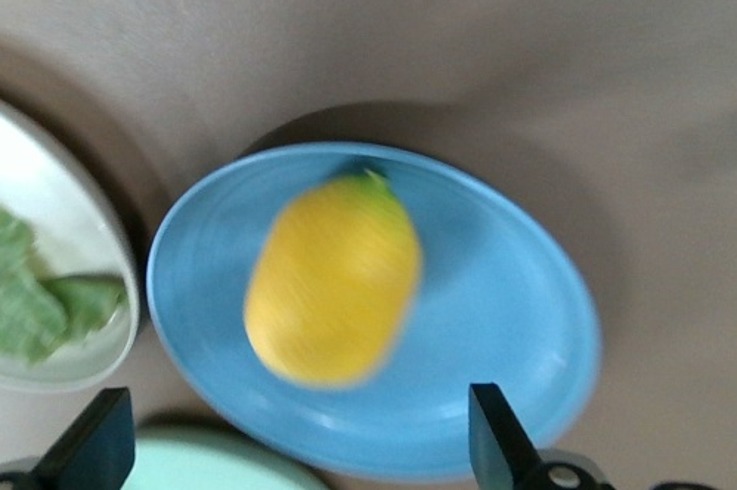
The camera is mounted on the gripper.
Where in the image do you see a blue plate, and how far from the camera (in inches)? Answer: 514,332, 10.1 in
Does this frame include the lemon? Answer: yes
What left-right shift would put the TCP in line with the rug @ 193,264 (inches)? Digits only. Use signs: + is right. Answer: not in frame
